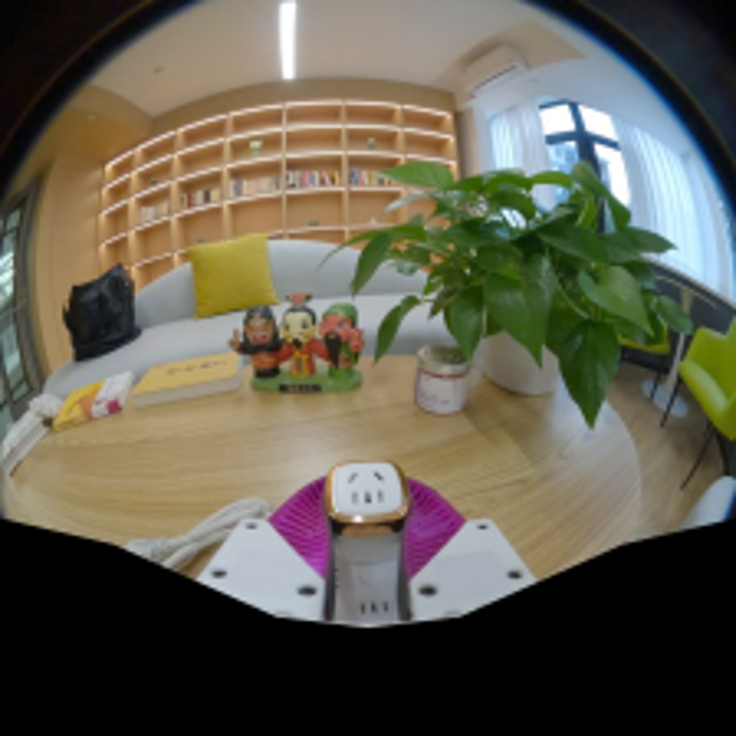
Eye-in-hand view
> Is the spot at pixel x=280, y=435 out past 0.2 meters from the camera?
yes
